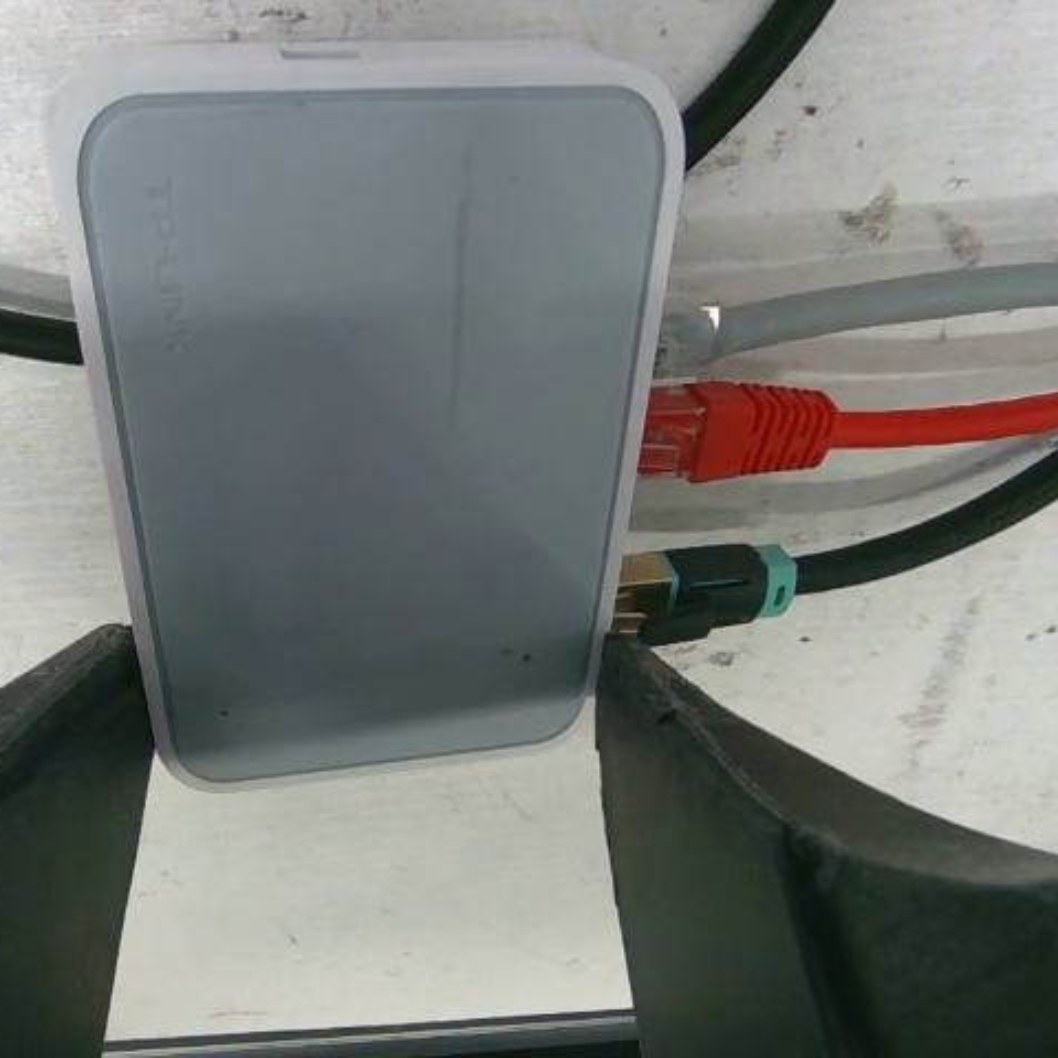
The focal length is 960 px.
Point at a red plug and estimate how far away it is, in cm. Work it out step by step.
Pixel: (728, 428)
Edge pixels: (739, 384), (739, 474)
Apparent span = 474 - 384 = 90 px
True span ~ 1.4 cm
Distance = focal length * true span / apparent span = 960 * 1.4 / 90 = 14.9 cm
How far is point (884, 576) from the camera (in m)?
0.174
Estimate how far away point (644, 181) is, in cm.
10.6
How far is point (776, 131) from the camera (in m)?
0.137
